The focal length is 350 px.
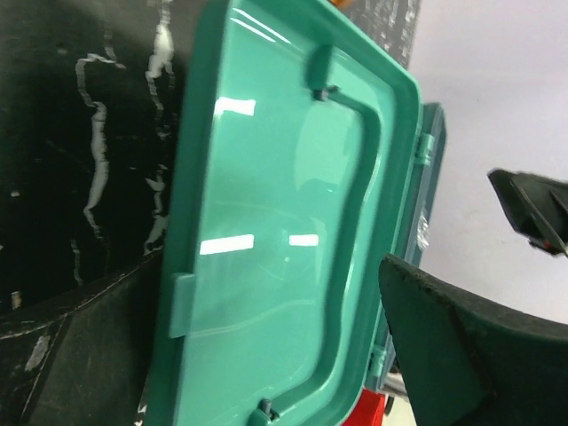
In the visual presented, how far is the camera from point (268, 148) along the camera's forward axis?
151 millimetres

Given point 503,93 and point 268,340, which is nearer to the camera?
point 268,340

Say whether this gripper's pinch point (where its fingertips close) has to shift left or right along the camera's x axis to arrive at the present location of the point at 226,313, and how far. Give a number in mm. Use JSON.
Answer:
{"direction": "left", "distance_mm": 20}

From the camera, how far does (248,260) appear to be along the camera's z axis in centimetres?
15.7

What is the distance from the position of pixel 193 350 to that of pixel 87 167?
94mm

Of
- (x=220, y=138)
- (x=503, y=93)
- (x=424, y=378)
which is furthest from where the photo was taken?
(x=503, y=93)

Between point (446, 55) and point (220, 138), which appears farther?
point (446, 55)

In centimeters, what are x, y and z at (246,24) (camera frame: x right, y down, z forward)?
(-1.1, -7.0, 12.6)

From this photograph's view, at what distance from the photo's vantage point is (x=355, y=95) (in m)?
0.178

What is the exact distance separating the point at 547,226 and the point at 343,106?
27.9cm

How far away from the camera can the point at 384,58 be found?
0.559 feet

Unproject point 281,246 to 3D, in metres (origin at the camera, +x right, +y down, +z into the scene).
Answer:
(0.002, 0.016, 0.176)

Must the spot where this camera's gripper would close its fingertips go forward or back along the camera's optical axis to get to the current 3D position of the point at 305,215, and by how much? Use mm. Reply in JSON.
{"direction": "forward", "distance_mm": 37}

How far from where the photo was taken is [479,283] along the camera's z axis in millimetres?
821

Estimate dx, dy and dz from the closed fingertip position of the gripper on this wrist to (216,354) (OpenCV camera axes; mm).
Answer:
(-25, 42, 2)

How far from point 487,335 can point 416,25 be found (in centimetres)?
87.0

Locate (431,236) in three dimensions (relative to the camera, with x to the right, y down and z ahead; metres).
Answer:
(0.379, 0.052, 0.853)

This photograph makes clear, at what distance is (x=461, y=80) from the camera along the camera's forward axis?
30.43 inches

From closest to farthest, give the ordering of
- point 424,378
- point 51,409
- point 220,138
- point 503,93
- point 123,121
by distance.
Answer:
point 51,409
point 424,378
point 220,138
point 123,121
point 503,93

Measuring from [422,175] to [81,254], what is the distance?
0.199 metres

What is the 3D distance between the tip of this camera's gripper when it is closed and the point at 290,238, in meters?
0.034

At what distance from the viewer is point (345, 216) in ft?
0.694

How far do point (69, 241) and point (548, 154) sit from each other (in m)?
0.888

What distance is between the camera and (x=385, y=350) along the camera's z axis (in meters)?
0.234

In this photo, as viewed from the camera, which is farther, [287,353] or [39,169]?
[287,353]

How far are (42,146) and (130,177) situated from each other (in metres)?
0.046

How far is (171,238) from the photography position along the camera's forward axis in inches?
4.35
